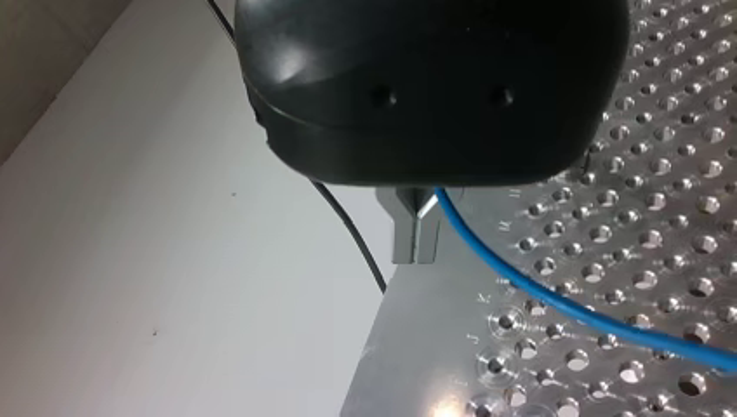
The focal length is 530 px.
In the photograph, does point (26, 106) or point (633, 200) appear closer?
point (633, 200)

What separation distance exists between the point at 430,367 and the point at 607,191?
11.7 centimetres

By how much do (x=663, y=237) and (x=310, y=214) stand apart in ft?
3.488

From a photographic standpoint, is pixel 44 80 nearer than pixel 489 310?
No

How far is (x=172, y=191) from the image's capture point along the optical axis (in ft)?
4.912

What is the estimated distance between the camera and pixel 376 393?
0.769 feet

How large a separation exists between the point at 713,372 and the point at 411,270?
5.15 inches

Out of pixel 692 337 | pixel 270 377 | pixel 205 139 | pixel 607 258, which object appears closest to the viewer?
pixel 692 337

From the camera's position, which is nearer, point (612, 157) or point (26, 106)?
point (612, 157)

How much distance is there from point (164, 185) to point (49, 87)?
99.7 cm

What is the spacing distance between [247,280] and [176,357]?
0.223m

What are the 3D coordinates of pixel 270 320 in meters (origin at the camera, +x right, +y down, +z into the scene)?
(-0.222, 0.204, 1.127)

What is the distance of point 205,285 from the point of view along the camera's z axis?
4.098 feet

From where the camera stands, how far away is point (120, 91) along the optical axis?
6.428 feet

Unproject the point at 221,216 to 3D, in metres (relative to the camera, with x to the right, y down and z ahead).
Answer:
(-0.394, -0.023, 1.365)

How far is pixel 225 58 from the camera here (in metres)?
1.810

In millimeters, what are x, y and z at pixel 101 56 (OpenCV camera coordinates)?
(-1123, -695, 2184)

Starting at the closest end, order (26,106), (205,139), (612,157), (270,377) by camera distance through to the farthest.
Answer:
(612,157)
(270,377)
(205,139)
(26,106)

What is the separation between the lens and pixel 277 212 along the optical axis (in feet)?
4.256

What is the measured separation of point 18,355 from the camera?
4.476 feet

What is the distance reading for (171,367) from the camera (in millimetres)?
1154

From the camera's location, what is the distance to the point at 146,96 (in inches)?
73.38

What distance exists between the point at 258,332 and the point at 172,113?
3.116ft
